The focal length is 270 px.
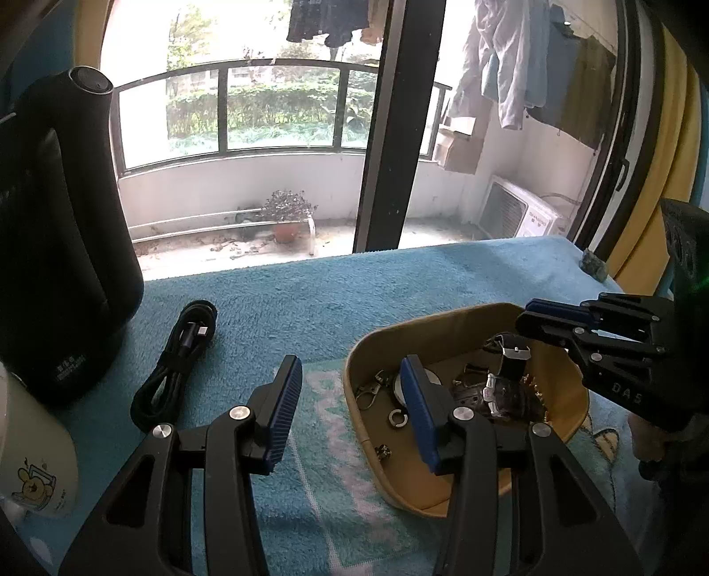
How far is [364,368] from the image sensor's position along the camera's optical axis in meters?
0.161

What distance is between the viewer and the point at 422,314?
245 mm

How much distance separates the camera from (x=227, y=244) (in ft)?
4.940

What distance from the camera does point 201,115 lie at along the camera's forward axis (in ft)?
3.840

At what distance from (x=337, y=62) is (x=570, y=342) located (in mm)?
1758

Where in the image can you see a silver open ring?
[397, 418]

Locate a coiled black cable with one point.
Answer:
[177, 354]

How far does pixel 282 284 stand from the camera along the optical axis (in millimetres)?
257

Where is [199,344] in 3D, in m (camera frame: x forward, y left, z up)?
(0.176, 0.111, -0.039)

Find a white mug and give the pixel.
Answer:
(31, 465)

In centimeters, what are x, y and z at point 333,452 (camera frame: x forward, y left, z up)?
(14.5, 1.0, -9.9)

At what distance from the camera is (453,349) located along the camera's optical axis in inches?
7.60

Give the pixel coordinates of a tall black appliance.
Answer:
[58, 244]

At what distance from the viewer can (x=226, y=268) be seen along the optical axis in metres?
1.363

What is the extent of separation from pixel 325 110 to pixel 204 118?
2.418 feet

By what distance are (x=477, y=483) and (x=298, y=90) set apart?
175.8cm

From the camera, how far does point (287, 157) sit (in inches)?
57.09

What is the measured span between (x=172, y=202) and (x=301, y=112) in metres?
0.961

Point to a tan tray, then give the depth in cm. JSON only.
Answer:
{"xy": [443, 323], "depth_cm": 17.2}

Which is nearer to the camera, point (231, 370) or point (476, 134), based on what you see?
point (231, 370)

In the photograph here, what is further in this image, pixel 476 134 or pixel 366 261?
pixel 476 134

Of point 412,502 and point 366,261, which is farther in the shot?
point 366,261
